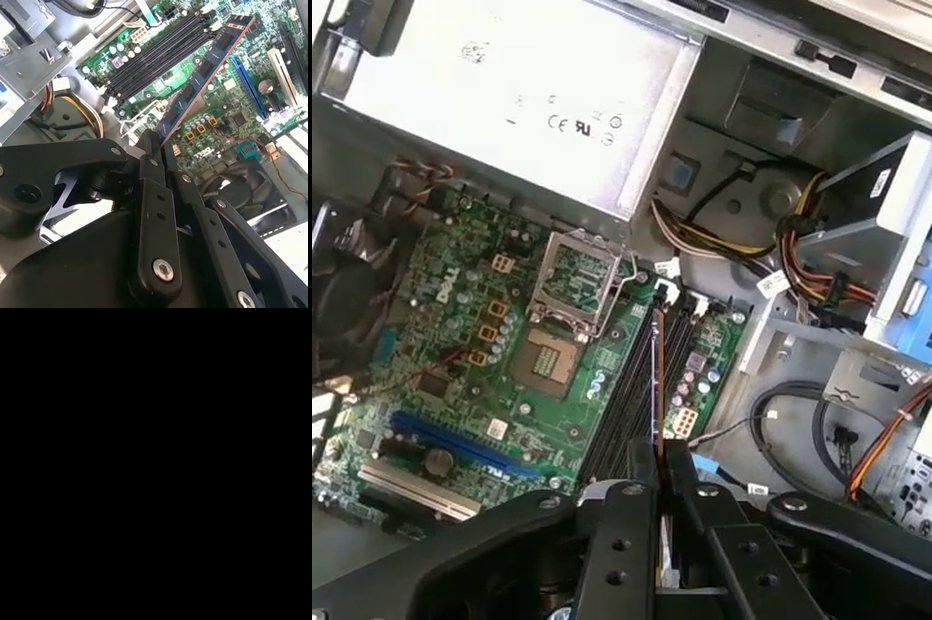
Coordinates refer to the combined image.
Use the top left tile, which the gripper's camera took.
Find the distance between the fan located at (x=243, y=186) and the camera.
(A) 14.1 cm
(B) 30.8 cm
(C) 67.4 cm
B

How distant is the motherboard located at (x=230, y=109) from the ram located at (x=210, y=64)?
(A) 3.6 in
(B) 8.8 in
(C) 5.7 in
B

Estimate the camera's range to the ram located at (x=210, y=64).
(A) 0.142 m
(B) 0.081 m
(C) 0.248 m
A

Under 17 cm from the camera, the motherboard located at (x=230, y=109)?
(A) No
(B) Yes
A

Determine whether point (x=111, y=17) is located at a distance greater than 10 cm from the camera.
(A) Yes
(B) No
A

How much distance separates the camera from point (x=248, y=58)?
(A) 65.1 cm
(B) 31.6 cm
B

